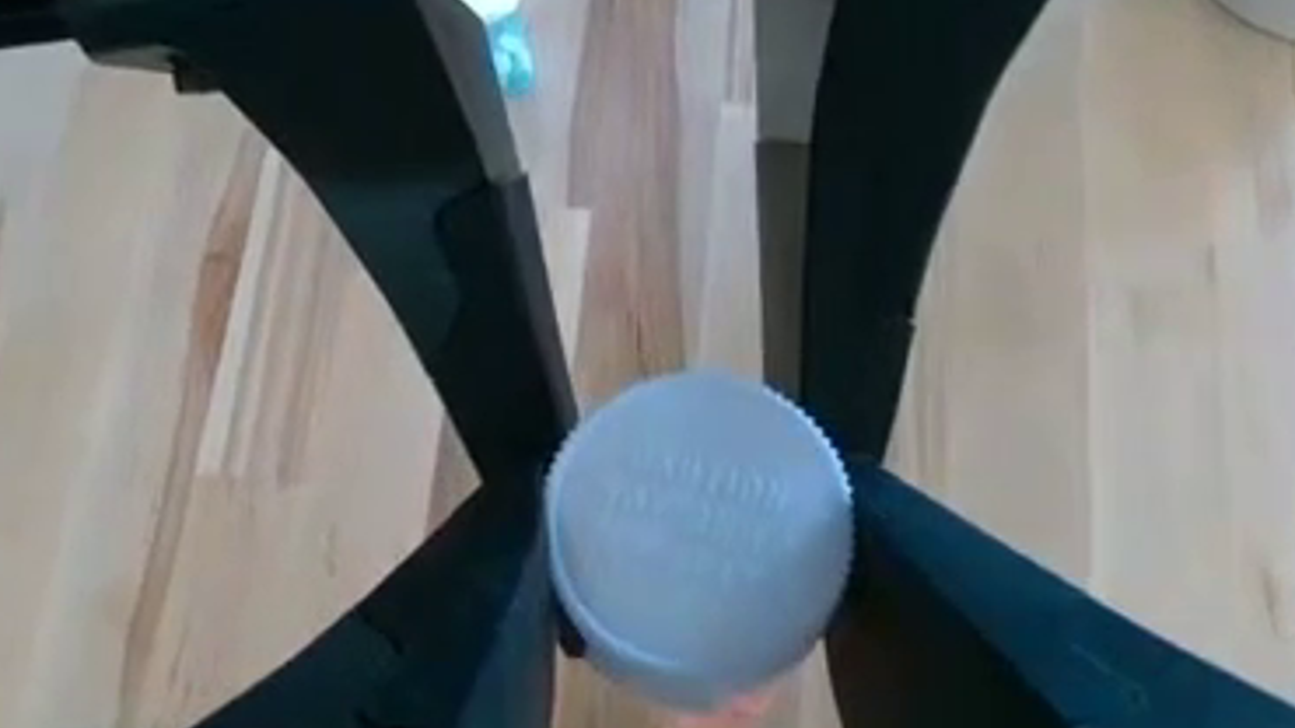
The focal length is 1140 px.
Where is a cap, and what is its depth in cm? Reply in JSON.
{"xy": [698, 488], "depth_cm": 9.5}
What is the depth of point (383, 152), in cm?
10.4
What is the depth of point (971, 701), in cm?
7.0
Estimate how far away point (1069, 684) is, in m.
0.064
